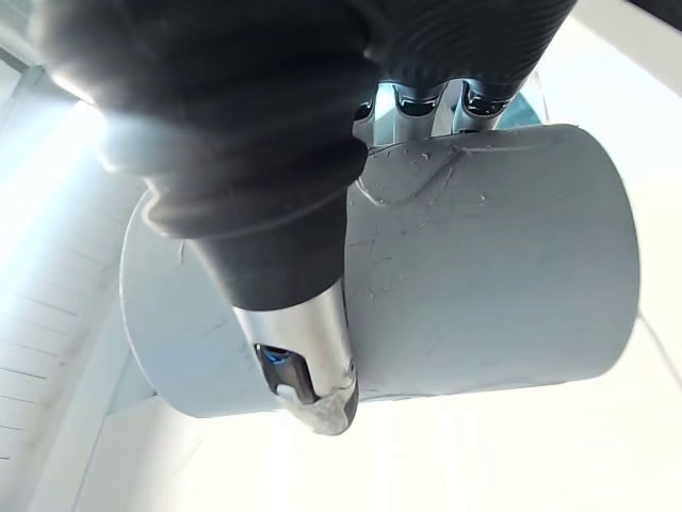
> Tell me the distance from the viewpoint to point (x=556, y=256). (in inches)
3.1 inches.
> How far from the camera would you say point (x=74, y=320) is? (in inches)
70.4 inches.
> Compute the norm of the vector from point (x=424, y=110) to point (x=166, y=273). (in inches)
3.8 inches.
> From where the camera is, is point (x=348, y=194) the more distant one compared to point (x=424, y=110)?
No.
